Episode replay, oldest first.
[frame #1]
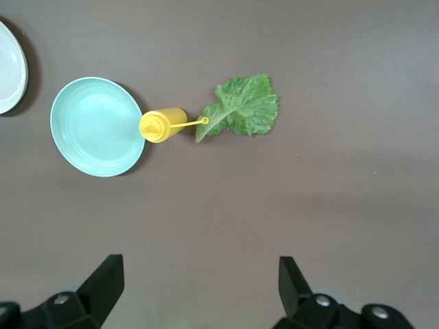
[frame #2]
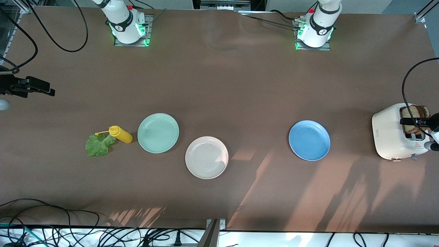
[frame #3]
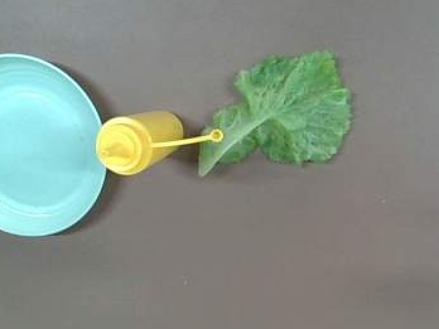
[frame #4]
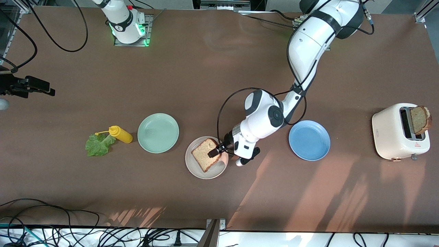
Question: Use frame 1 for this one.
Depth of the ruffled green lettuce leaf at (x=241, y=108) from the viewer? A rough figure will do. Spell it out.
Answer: forty-nine centimetres

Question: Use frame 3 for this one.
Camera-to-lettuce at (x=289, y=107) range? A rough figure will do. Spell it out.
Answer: fifty centimetres

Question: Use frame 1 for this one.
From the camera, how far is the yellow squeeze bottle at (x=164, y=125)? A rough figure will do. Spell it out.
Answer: thirty-nine centimetres

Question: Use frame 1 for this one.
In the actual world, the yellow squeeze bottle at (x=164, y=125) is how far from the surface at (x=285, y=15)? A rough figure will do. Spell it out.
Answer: twenty-nine centimetres

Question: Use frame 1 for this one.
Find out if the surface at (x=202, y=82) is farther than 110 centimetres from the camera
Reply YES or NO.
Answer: NO

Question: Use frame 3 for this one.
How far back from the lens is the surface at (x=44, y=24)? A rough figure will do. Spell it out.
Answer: fifty-four centimetres

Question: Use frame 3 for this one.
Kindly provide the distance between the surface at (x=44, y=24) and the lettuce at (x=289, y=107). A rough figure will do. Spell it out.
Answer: twenty-eight centimetres

